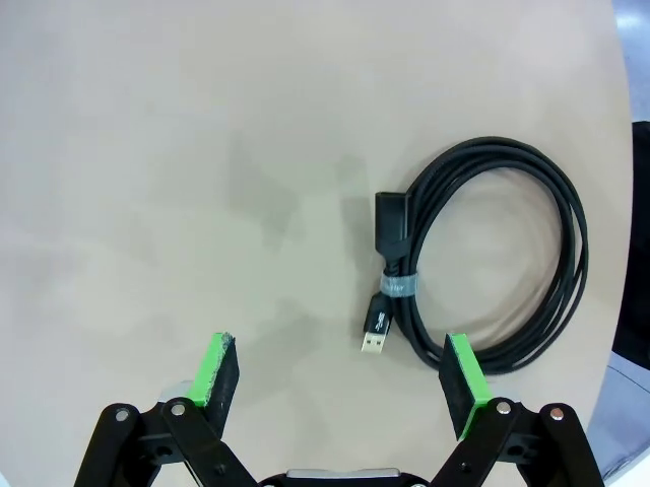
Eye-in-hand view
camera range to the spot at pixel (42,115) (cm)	15.3
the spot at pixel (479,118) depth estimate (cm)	19.6
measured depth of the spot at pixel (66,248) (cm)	17.3
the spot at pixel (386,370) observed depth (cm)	22.3
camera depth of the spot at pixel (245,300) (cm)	19.8
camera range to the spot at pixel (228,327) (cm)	19.9
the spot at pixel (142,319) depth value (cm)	19.0
